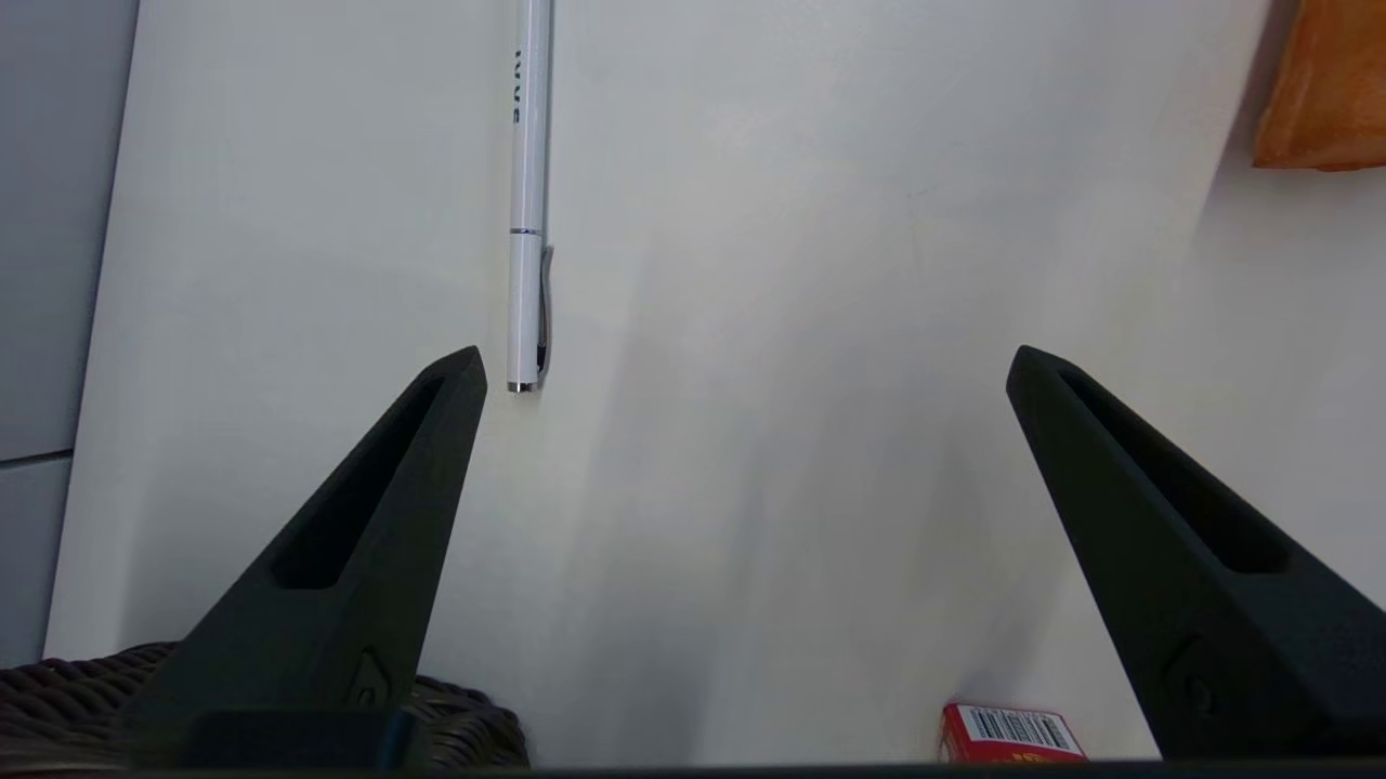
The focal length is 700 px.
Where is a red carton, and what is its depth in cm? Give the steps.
Pixel: (989, 734)
Edges: (940, 732), (1070, 732)
Apparent size = 1070 − 940 = 130 px
Actual size ≈ 3.4 cm
Distance = focal length × actual size / apparent size = 700 × 3.4 / 130 = 18.3 cm
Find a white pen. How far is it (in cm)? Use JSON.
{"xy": [526, 347], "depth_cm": 20.7}
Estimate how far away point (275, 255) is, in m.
0.223
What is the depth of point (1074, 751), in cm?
18.6
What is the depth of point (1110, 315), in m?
0.188
